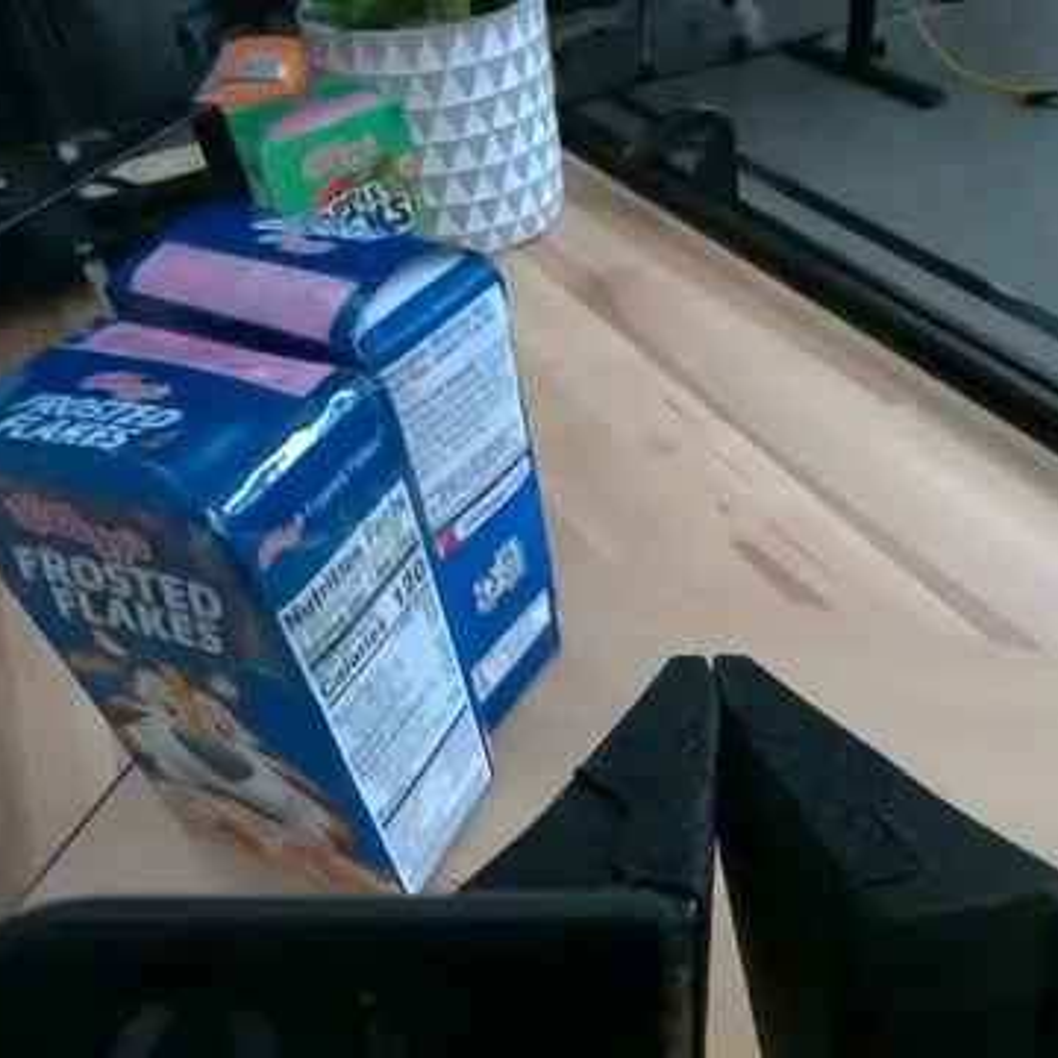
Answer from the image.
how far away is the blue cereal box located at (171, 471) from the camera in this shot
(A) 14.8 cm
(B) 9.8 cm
A
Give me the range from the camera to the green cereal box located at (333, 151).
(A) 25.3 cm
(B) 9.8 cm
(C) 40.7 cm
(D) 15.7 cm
C
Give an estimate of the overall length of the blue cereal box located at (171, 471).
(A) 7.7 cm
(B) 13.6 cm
B
